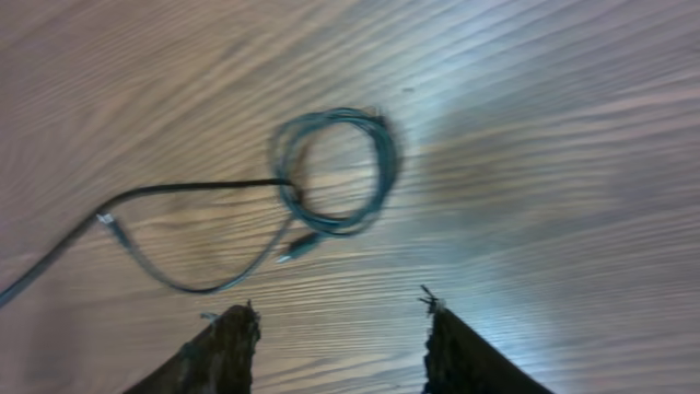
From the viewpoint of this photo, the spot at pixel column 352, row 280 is 29.7 centimetres away.
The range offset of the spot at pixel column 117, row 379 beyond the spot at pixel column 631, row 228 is 18.9 centimetres.
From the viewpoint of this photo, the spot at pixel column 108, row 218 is 36.5 centimetres away.
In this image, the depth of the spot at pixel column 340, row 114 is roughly 26.9 centimetres.
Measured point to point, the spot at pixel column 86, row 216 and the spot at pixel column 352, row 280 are 29.6 centimetres apart.
